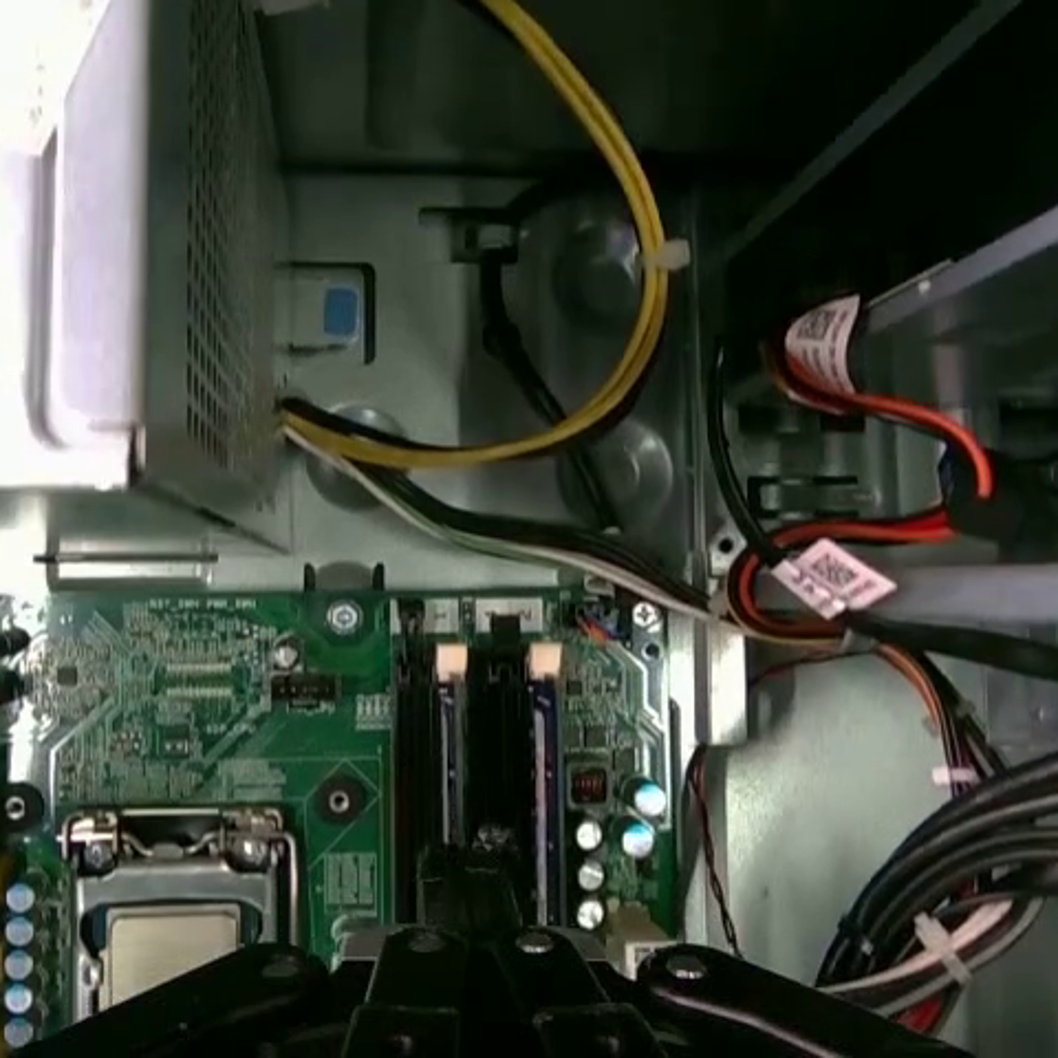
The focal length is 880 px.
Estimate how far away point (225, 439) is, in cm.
11.4
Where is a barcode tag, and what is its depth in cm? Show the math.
Location: (816, 340)
Edge pixels: (818, 378), (824, 303)
Size in the image = sqrt((824 - 818)**2 + (378 - 303)**2) = 75 px
True size ~ 1.4 cm
Distance = focal length * true size / size in the image = 880 * 1.4 / 75 = 16.4 cm
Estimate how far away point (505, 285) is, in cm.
22.7
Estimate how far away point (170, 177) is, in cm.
8.0
